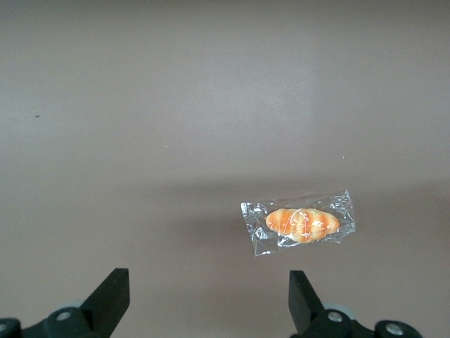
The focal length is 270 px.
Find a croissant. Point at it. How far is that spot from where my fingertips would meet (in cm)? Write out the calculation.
Where the fingertips would meet: at (206, 260), depth ≈ 16.3 cm
Croissant: at (305, 225), depth ≈ 49.3 cm
Forward = object depth - fingertip depth = 49.3 - 16.3 = 33.0 cm
Right of the fingertips ≈ 15.4 cm
Down from the fingertips ≈ 4.3 cm
Distance = √(forward² + right² + down²) = √(33.0² + 15.4² + 4.3²) = 36.7 cm
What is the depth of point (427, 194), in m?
0.51
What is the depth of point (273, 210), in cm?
51.9
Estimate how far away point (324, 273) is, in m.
0.54
